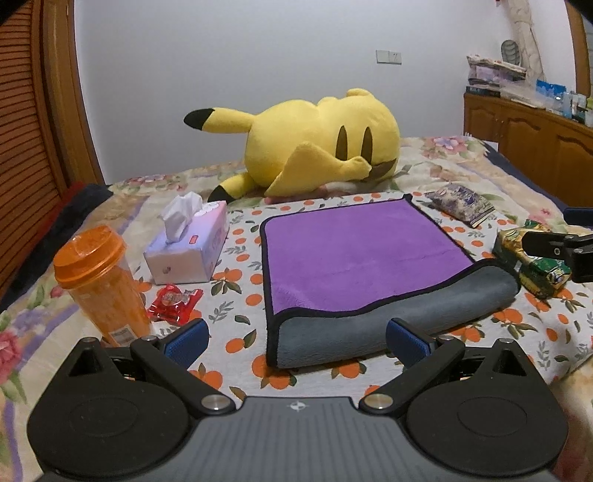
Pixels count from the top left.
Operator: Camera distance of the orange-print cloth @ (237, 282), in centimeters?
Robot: 36.4 centimeters
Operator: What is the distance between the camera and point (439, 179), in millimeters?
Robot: 670 millimeters
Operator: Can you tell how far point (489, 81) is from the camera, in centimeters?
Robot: 120.0 centimeters
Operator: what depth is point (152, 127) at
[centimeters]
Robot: 143.2 centimeters
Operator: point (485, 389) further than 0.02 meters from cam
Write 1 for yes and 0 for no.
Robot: 1
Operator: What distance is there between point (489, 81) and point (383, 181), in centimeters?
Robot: 148.9 centimeters
